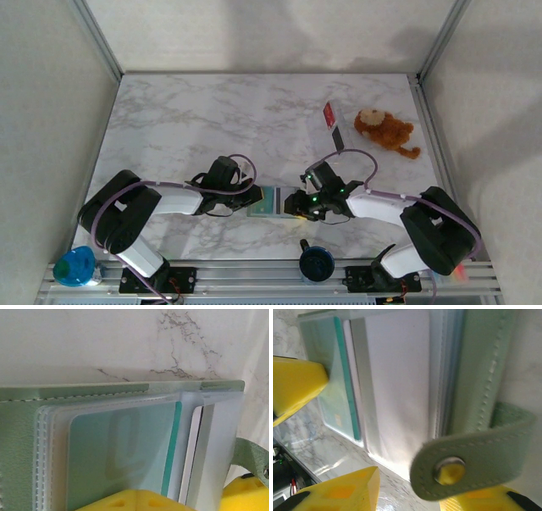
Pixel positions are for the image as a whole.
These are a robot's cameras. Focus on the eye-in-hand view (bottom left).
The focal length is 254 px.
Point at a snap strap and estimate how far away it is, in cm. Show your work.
Location: (253, 462)
Endpoints: (253, 474), (268, 451)
Span in the image = sqrt((268 - 253)^2 + (474 - 451)^2) = 27 px
Physical span ≈ 1.8 cm
Distance = focal length * physical span / span in the image = 254 * 1.8 / 27 = 16.9 cm
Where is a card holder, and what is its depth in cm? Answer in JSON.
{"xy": [11, 465], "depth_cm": 6.8}
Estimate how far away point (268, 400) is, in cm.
24.3
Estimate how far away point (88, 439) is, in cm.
7.3
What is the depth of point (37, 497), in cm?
7.3
